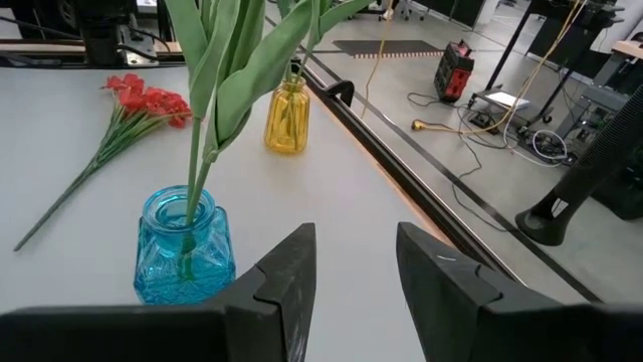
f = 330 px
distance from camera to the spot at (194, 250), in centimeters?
23.0 cm

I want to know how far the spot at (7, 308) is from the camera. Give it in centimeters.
27.3 cm

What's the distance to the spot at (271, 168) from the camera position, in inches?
18.8 in

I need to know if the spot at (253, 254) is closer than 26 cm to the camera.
nope

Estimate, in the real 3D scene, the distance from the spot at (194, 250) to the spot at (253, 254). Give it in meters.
0.134 m

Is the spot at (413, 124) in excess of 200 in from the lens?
nope

